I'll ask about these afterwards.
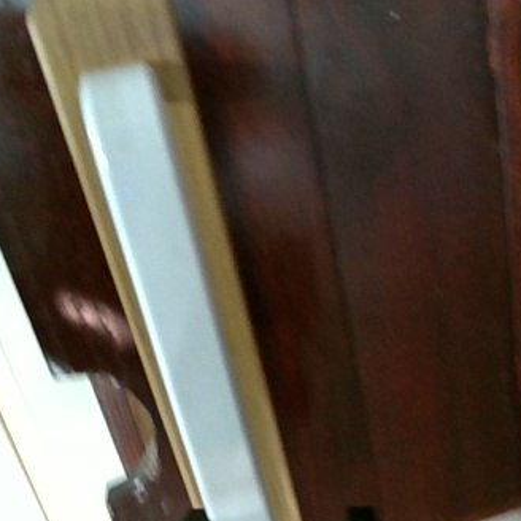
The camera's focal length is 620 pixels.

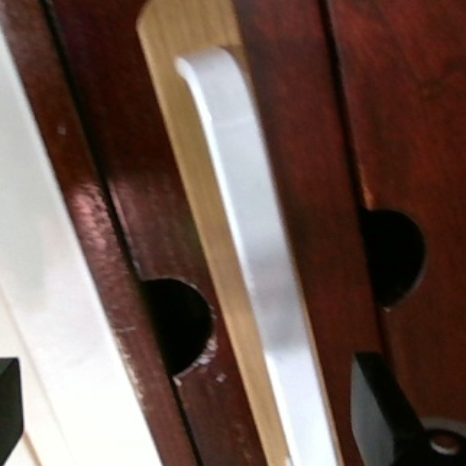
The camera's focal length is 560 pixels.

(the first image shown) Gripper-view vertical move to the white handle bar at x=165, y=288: up
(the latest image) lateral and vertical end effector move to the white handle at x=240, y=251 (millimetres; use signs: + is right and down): 17, -25
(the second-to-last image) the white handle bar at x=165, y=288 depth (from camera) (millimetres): 104
